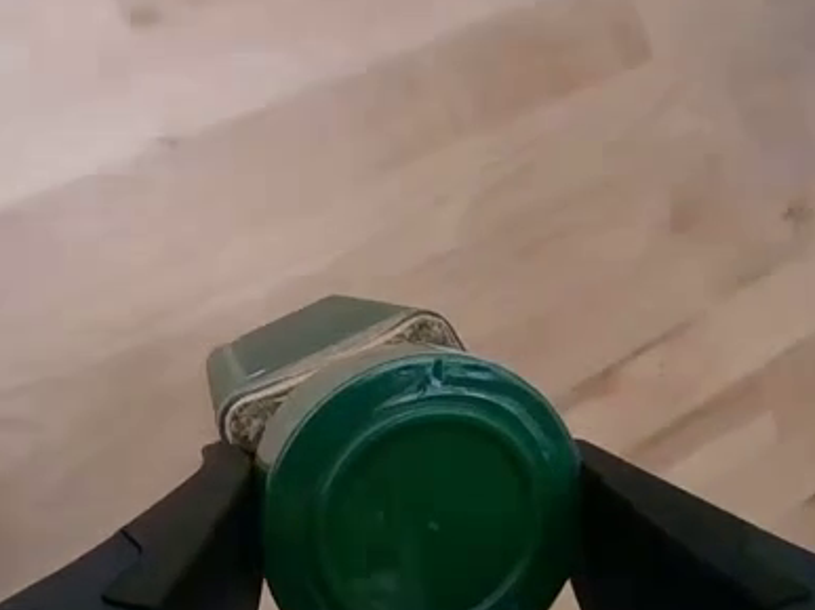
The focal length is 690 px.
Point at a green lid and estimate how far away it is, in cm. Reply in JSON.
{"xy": [420, 518], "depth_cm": 8.9}
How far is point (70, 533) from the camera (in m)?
0.287
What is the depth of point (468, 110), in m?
0.332
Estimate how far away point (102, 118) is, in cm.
28.0
